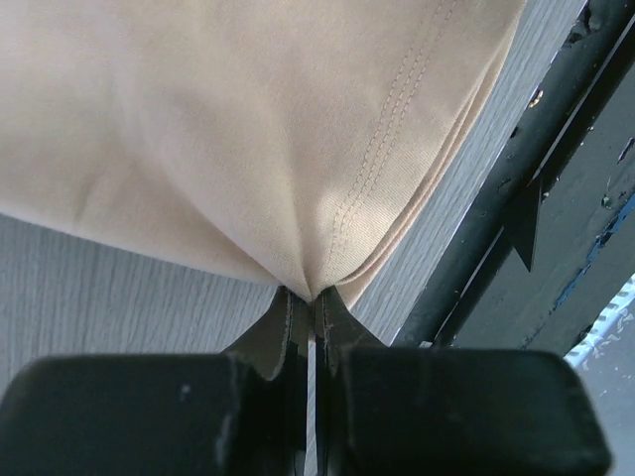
### Who is nearer to the camera, the spot at 104,272 or the spot at 445,361?
The spot at 445,361 is closer to the camera.

### How far is the spot at 567,229 from the spot at 104,272? Use mm.
Around 243 mm.

### Taking the spot at 75,87 as the reference, how far behind it is the spot at 415,258 in depth? Use mm.
Depth difference is 76 mm.

### What's the depth of the spot at 471,317 in this frame? Use mm.
It's roughly 241 mm from the lens.

